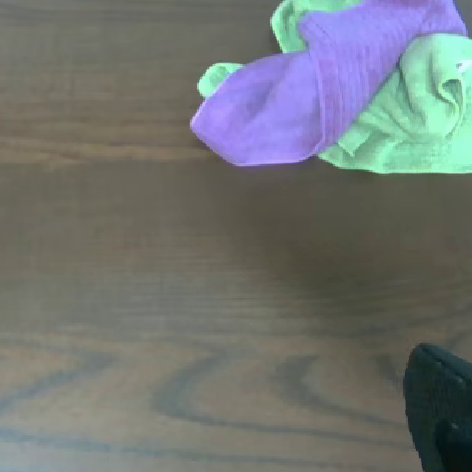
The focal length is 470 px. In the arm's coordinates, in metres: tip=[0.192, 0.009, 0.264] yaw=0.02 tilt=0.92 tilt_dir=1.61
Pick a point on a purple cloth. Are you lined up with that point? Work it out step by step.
Purple cloth: at (283, 107)
Spot straight below the gripper: (184, 438)
Error right in the picture ≈ 0.090 m
Error up in the picture ≈ 0.261 m
Picture right, in the arm's axes = (cos(yaw), sin(yaw)) = (cos(0.02), sin(0.02)) = (1.000, 0.020)
Picture up, in the arm's axes = (-sin(yaw), cos(yaw)) = (-0.020, 1.000)
Move = error right × picture right + error up × picture up = 0.090 × (1.000, 0.020) + 0.261 × (-0.020, 1.000) = (0.085, 0.263) m
New position = tip + move = (0.192, 0.009) + (0.085, 0.263) = (0.277, 0.272) m
Length of the move = √(0.085² + 0.263²) = 0.276 m
Lined up (within 0.02 m)? 0.276 ≥ 0.02, so no
